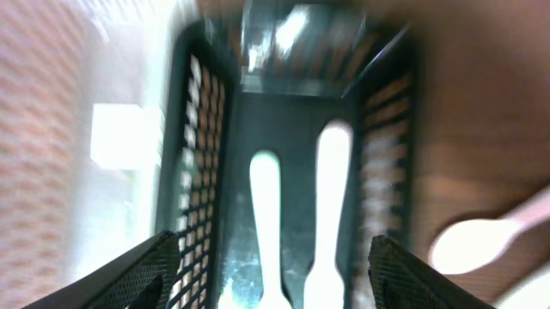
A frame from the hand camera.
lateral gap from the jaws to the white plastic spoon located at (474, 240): Right 16 centimeters
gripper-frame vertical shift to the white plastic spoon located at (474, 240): Down 8 centimeters
